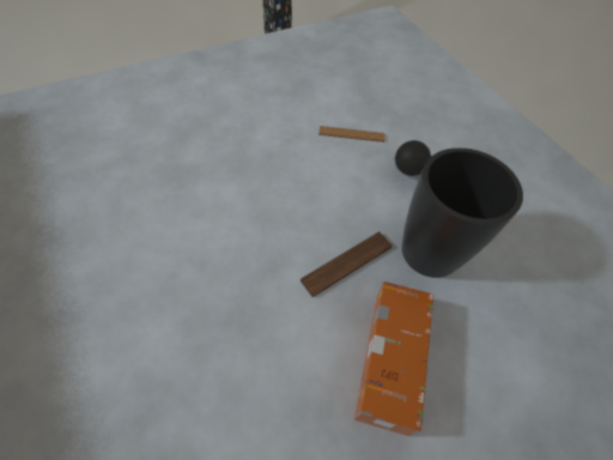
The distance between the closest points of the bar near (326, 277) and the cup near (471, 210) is 9 mm.
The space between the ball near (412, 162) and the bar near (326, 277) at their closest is 82 mm.
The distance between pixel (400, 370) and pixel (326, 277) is 108 mm.
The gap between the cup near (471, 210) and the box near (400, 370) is 29 mm.
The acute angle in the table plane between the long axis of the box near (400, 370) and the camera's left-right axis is 75 degrees.
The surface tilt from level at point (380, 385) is 0 degrees.
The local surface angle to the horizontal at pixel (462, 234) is 88 degrees.
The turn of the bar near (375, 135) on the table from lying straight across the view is 7 degrees.
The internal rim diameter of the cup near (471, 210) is 69 mm.
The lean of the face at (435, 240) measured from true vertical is 4 degrees.
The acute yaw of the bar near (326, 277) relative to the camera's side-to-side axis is 35 degrees.
